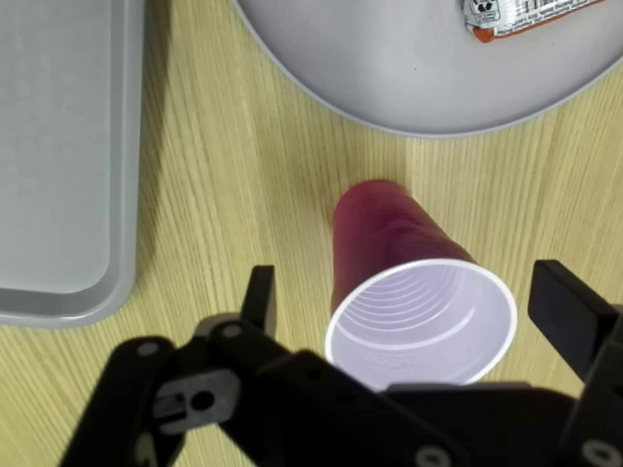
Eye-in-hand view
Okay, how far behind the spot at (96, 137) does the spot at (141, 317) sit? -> 7.7 centimetres
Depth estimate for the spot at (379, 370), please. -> 26.2 centimetres
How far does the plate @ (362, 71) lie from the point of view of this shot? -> 26.8 centimetres
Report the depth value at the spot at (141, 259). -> 32.9 centimetres
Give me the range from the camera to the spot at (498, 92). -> 28.2 centimetres
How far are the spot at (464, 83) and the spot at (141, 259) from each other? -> 23.9 centimetres
